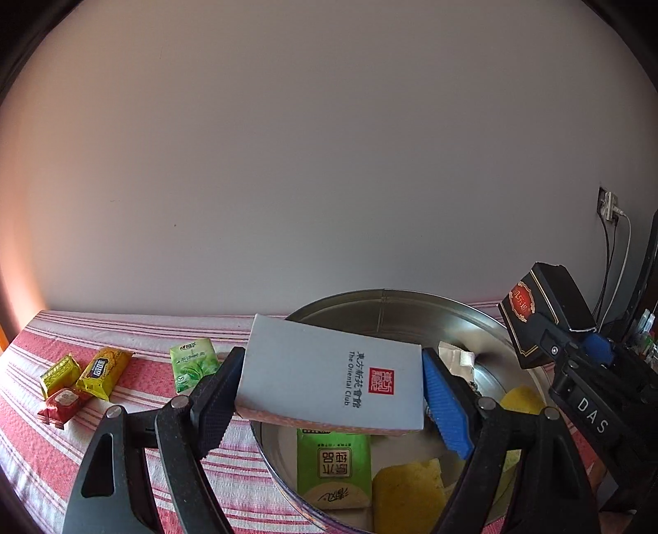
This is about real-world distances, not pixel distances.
point 299,275 to point 416,188 dist ... 7.9 in
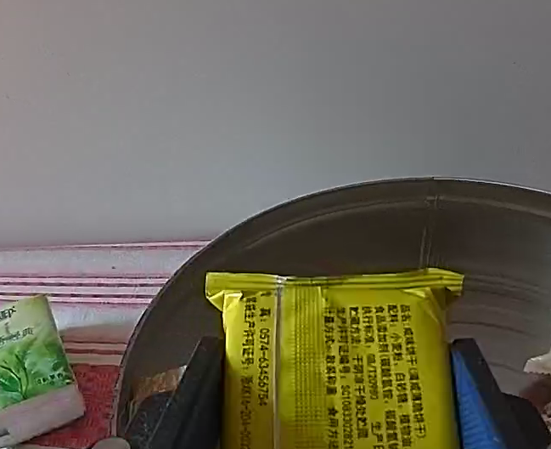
point 297,28 to point 256,174 dist ... 3.7 in
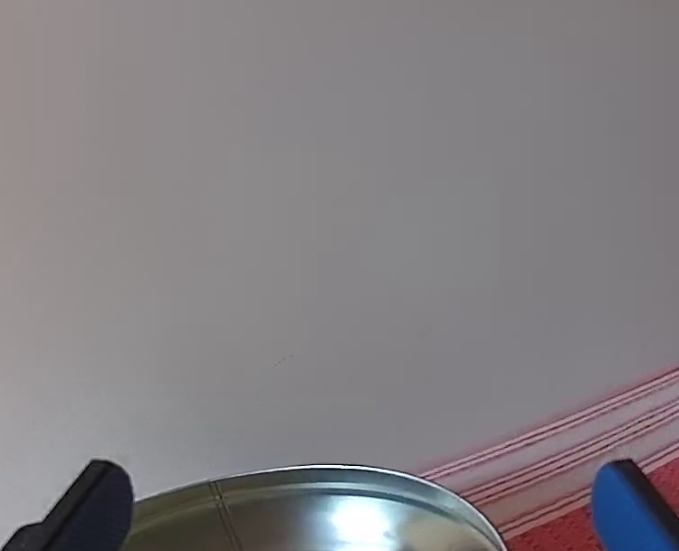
point 587,296 to point 258,264 dist ... 10.5 in
